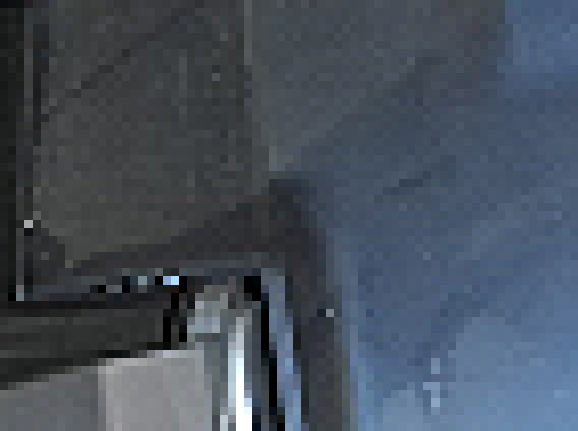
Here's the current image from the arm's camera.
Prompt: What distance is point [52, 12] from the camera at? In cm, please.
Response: 53.5 cm

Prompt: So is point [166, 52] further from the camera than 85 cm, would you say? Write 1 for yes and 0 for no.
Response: 0

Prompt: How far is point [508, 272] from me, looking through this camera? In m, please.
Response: 0.395 m

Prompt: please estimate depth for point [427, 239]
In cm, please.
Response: 40.5 cm

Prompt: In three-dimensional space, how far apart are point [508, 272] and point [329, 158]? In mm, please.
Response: 113 mm

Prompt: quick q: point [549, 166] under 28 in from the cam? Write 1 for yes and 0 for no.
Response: 1

